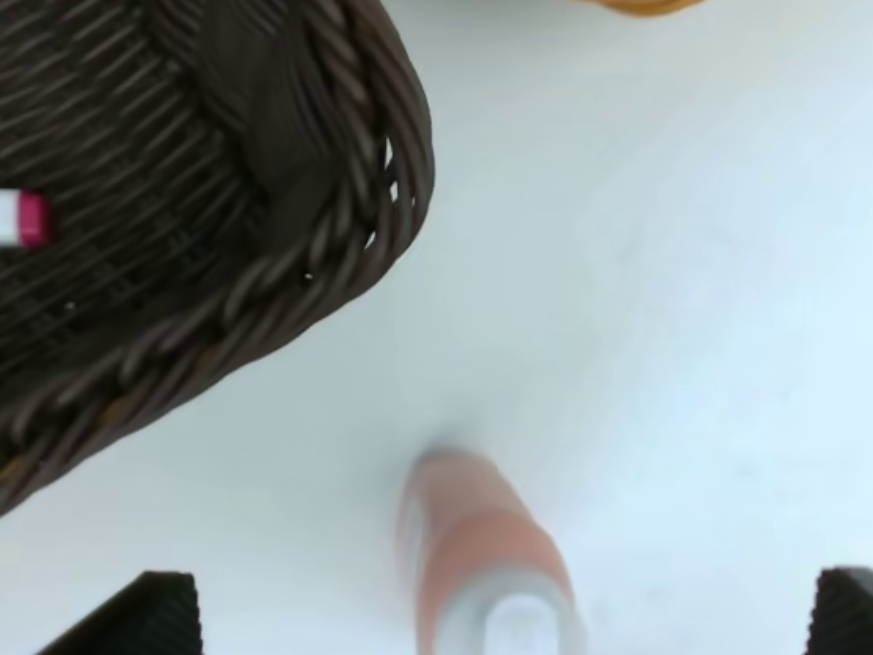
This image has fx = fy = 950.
How far is the white pink-tipped marker from my fingertips, in cm? Leave out the unit.
18.1
